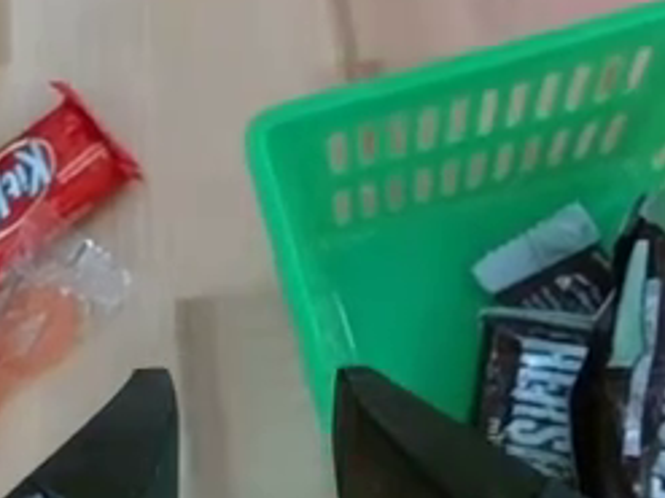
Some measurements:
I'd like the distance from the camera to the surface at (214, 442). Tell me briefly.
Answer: The surface at (214, 442) sits 0.224 m from the camera.
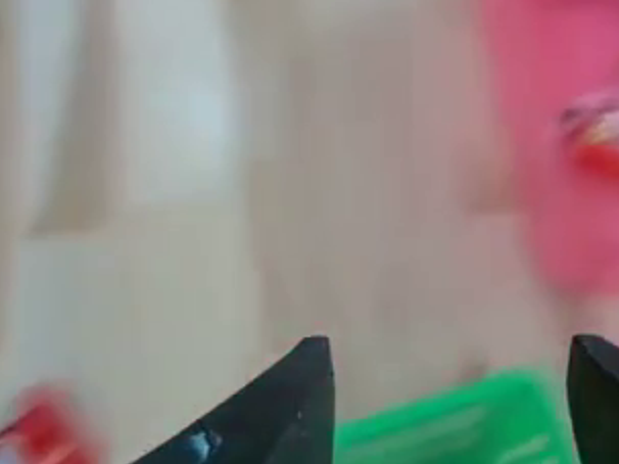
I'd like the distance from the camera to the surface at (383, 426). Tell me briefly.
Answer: The surface at (383, 426) sits 0.176 m from the camera.
